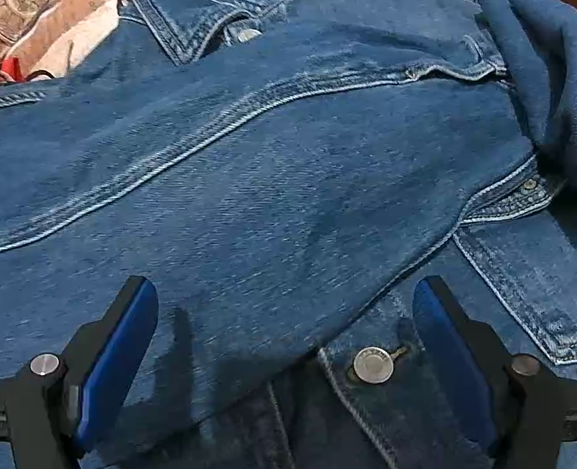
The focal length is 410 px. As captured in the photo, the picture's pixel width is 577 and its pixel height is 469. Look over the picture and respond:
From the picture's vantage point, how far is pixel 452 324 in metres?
0.092

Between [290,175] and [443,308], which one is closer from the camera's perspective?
[443,308]

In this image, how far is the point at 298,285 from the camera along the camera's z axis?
14.4 centimetres

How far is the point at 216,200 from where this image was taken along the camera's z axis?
15.6 cm

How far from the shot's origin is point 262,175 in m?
0.157

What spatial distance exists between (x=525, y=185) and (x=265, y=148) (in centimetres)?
13.8

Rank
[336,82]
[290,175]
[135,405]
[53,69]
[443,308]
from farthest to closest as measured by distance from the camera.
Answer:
[53,69] > [336,82] > [290,175] > [135,405] > [443,308]

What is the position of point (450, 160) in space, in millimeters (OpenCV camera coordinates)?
(75, -32, 174)

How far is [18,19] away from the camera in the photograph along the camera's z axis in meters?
0.334

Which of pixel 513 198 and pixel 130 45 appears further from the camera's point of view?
pixel 130 45

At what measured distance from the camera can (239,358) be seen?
0.138 m

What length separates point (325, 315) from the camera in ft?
0.475

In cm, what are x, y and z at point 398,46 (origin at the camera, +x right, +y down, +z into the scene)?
(6.5, -10.8, 21.3)

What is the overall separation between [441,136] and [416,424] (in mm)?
125

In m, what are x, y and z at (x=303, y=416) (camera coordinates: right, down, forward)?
(0.005, 0.067, 0.139)

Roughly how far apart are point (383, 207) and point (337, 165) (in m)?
0.025

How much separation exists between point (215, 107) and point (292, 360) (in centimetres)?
11.5

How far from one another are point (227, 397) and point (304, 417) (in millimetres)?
28

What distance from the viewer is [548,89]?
0.623 feet

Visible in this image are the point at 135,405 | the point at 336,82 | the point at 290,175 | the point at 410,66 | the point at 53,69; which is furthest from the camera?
the point at 53,69

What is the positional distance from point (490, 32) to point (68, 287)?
0.984ft

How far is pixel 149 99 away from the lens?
19.1cm

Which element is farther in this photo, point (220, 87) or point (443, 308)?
point (220, 87)
